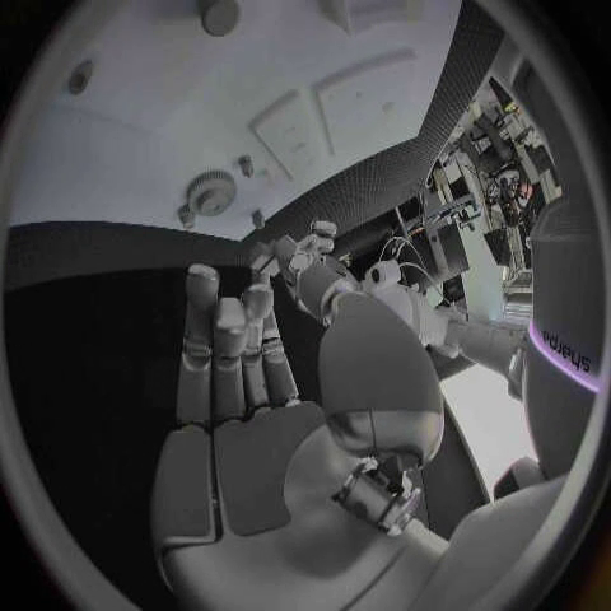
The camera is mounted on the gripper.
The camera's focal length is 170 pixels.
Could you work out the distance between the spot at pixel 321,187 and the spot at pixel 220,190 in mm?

193

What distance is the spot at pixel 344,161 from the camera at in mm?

229

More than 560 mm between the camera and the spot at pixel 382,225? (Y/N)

Y

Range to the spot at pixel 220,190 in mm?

169

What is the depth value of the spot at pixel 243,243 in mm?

375

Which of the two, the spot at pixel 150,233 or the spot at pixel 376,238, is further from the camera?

spot at pixel 376,238

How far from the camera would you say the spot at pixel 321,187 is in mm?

292

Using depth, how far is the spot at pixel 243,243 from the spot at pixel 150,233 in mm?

215

